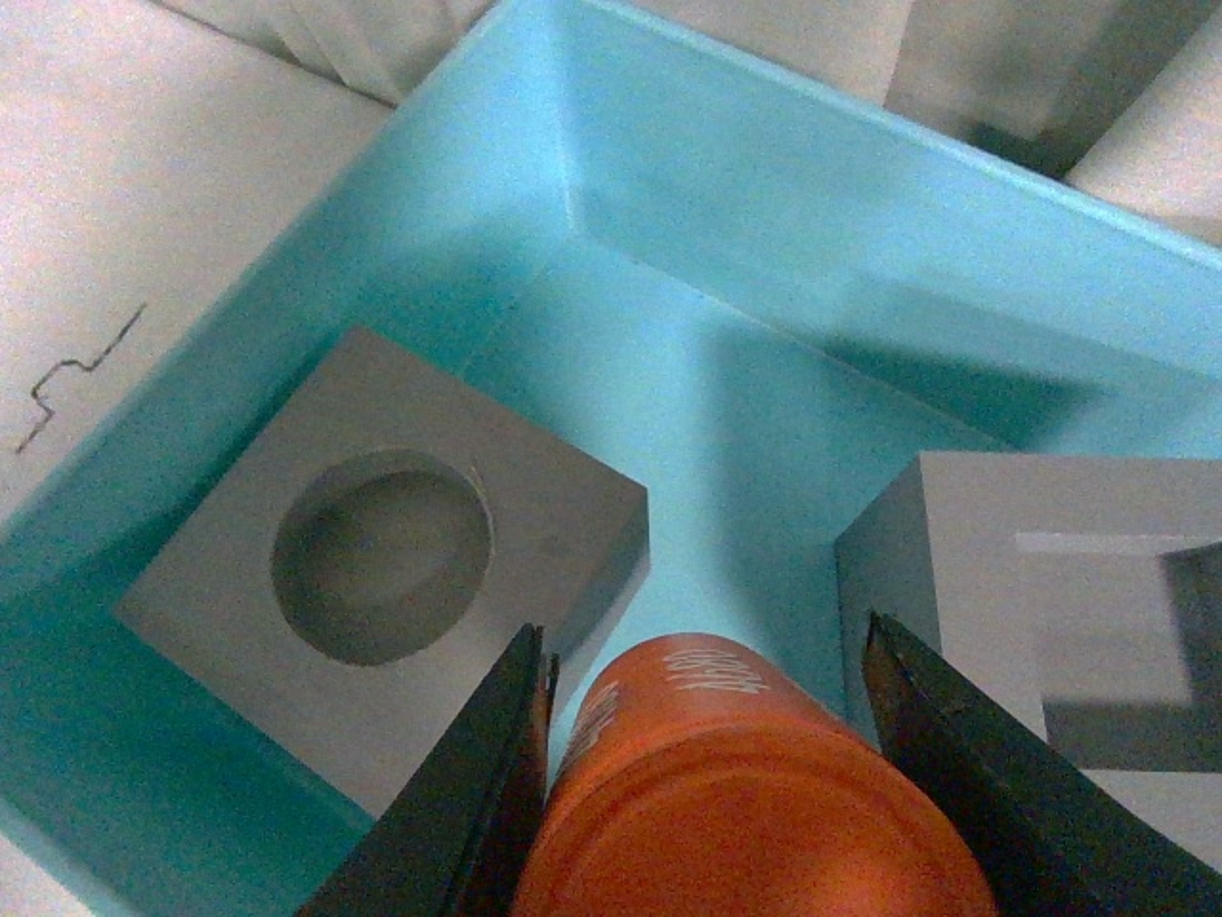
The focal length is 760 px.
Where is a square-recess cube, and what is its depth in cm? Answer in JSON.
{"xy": [1070, 631], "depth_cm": 17.0}
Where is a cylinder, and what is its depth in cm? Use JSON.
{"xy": [736, 822], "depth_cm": 6.9}
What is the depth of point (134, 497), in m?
0.188
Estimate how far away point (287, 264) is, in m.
0.196
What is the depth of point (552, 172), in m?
0.274
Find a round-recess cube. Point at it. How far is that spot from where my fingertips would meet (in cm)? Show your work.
Where the fingertips would meet: at (671, 638), depth ≈ 10.0 cm
Round-recess cube: at (382, 574), depth ≈ 18.4 cm
Ahead = object depth - fingertip depth = 18.4 - 10.0 = 8.4 cm
Right of the fingertips ≈ -6.3 cm
Down from the fingertips ≈ 0.3 cm
Distance = sqrt(ahead^2 + right^2 + down^2) = sqrt(8.4^2 + (-6.3)^2 + 0.3^2) = 10.5 cm
